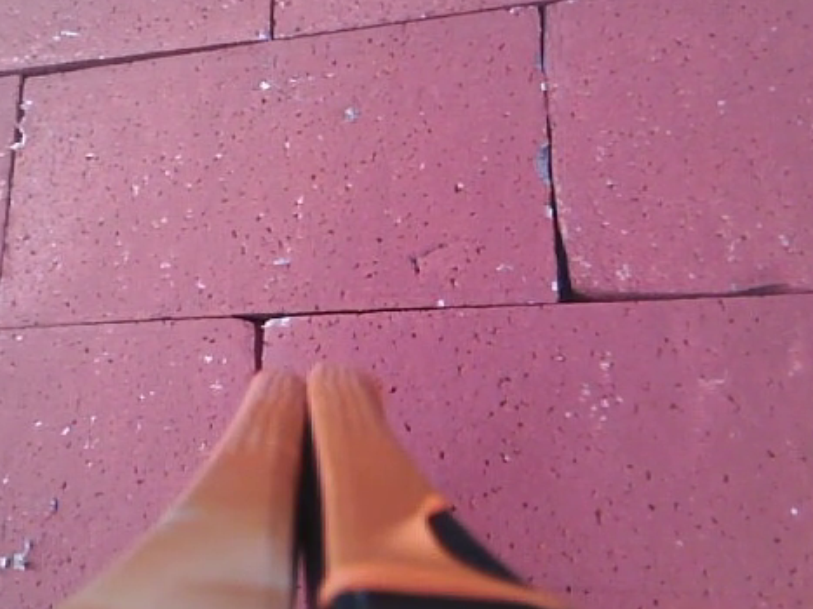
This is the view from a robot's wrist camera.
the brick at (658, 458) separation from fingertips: 20.2cm
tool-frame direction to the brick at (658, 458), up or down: down
